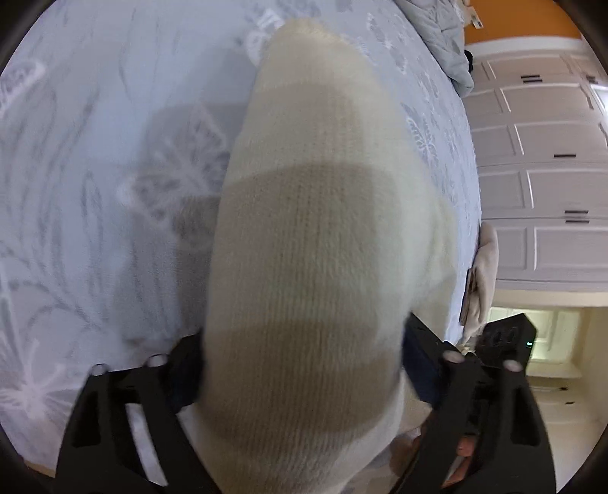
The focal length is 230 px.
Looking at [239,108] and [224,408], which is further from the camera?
[239,108]

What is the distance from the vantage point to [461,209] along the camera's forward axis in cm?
49.2

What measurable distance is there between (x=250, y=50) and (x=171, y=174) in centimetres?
10.6

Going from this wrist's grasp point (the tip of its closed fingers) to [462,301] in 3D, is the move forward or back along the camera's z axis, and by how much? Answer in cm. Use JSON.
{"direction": "forward", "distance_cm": 41.3}

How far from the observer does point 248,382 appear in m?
0.064

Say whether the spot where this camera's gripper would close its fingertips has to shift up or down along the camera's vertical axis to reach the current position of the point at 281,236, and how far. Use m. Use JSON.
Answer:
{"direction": "up", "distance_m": 0.038}

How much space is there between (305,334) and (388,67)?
39.4 centimetres

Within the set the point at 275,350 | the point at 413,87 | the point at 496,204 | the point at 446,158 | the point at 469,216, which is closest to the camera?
the point at 275,350

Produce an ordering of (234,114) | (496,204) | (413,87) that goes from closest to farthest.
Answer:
(234,114) < (413,87) < (496,204)

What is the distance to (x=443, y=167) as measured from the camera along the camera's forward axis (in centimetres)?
39.7

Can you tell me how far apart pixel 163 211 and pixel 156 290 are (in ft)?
0.119

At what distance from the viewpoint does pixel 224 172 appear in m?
0.112

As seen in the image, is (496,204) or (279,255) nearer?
(279,255)

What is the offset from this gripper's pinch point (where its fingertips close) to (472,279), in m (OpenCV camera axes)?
(0.535, 0.067, 0.468)

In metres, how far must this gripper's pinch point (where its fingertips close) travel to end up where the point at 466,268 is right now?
0.609

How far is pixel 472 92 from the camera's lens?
1.361 meters

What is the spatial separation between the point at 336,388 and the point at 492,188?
6.239ft

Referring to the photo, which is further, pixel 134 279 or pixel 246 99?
pixel 246 99

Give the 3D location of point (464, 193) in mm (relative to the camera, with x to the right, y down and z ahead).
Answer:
(472, -158, 554)

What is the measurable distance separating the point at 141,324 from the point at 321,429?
87 millimetres

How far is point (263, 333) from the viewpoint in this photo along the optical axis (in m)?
0.066

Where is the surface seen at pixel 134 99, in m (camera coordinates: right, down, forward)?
(-0.082, -0.072, 0.074)

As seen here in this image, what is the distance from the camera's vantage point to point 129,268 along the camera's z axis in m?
0.081

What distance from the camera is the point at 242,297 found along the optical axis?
71 millimetres

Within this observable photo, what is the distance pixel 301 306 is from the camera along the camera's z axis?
6.8 cm

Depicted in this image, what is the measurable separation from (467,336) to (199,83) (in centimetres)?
87.8

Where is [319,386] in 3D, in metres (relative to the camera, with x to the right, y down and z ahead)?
(0.005, 0.043, 0.064)
